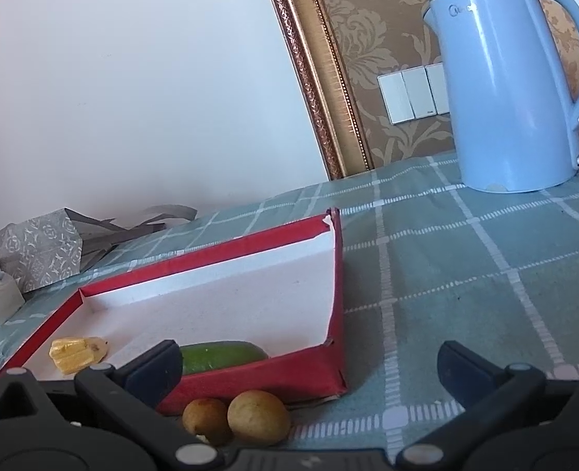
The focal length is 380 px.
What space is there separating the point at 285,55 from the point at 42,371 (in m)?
0.684

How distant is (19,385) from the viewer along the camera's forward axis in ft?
0.228

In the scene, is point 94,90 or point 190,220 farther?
point 94,90

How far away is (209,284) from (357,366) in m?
0.206

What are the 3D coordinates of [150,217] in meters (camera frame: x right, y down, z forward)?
(-0.269, -0.037, 0.716)

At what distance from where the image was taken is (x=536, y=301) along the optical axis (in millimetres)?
201

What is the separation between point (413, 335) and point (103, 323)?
1.062ft

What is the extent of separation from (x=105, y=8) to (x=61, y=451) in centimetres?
97.8

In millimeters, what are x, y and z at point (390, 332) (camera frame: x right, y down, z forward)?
(63, 60, 230)

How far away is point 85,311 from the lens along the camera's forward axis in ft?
1.345

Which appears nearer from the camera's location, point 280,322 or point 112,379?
point 112,379

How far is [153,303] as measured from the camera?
15.09 inches

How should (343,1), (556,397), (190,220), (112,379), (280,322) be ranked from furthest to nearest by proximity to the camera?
1. (190,220)
2. (343,1)
3. (280,322)
4. (112,379)
5. (556,397)

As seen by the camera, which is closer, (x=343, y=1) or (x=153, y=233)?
(x=343, y=1)

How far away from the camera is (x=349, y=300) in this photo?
28.4 centimetres

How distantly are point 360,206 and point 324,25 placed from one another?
1.173 feet

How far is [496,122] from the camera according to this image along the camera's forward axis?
351 mm

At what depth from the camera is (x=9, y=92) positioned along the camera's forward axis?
840mm

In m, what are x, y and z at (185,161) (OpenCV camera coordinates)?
(-0.234, -0.166, 0.839)

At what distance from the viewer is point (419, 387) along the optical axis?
7.07 inches

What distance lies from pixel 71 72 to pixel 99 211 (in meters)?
0.372

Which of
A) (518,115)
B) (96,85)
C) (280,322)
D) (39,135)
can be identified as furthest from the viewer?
(39,135)

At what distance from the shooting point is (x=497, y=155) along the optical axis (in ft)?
1.184
